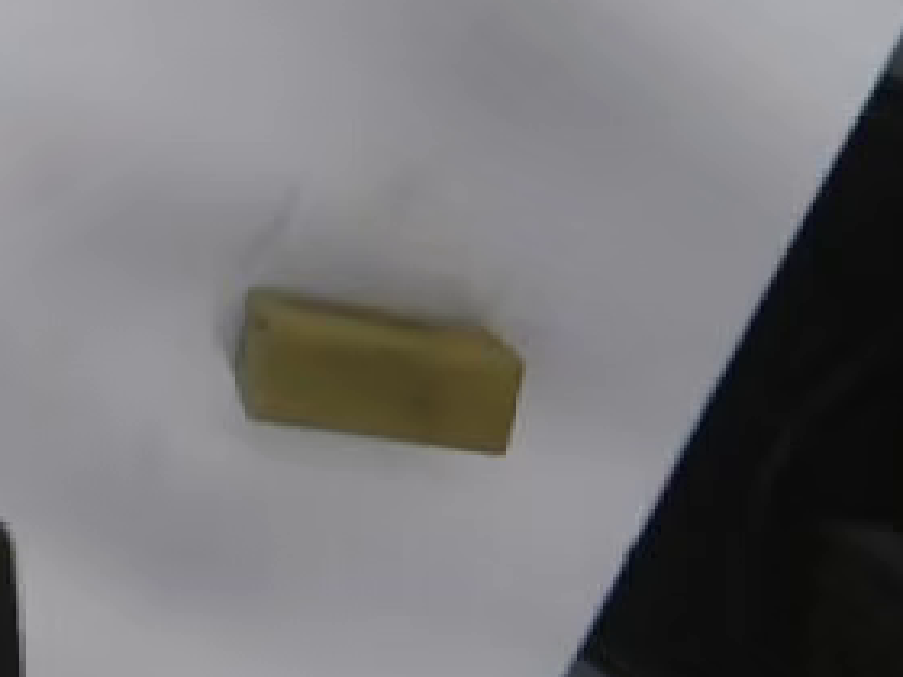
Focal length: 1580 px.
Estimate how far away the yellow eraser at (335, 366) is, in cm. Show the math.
Actual size ~ 3.5 cm
Opposite edges: (233, 348), (516, 398)
Size in pixels = sqrt((516 - 233)**2 + (398 - 348)**2) = 287 px
Distance from the camera = focal length * actual size / size in pixels = 1580 * 3.5 / 287 = 19.3 cm
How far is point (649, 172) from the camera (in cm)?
20.7
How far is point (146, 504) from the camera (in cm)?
20.1
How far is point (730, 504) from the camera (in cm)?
40.8
